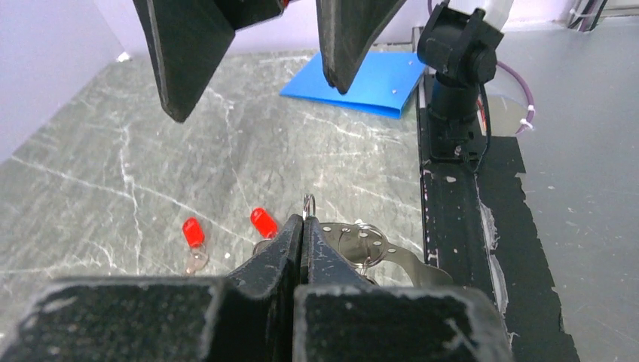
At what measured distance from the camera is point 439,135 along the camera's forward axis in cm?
44.9

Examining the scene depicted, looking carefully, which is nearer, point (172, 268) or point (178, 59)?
point (178, 59)

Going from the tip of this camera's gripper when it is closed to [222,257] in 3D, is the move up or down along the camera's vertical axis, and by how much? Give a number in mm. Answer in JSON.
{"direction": "down", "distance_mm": 70}

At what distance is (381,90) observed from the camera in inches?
20.61

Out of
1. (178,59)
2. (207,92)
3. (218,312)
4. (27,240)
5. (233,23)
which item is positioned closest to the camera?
(218,312)

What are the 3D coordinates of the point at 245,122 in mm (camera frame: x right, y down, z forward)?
(-124, -102, 548)

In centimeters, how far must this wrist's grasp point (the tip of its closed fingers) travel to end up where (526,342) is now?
25.7

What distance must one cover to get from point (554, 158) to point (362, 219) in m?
0.26

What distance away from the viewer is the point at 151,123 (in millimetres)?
585

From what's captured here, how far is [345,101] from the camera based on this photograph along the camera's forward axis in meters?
0.53

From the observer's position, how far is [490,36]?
14.51 inches

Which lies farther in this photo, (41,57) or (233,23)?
(41,57)

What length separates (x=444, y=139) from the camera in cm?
44.2

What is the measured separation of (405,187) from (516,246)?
0.14 meters

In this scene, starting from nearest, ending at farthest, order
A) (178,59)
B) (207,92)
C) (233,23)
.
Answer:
(178,59)
(233,23)
(207,92)

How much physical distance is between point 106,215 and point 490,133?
531mm

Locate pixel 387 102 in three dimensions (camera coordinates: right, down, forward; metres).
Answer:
(0.106, -0.123, 0.501)

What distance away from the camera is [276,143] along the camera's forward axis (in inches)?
19.72

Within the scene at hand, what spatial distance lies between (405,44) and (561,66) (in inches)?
10.80

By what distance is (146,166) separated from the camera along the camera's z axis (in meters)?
0.51

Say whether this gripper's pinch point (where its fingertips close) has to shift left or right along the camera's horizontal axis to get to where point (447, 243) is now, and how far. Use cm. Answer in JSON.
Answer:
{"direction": "right", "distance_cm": 14.6}

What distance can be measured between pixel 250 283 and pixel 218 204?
0.38 meters

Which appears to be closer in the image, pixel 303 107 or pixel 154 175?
pixel 154 175

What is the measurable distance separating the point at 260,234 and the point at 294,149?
148 mm

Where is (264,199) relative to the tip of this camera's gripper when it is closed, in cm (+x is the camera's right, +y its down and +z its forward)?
(-6.6, 0.4, 28.2)

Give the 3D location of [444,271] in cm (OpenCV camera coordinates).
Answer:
(12.9, 9.1, 33.1)

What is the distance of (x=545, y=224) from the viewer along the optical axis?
0.35 metres
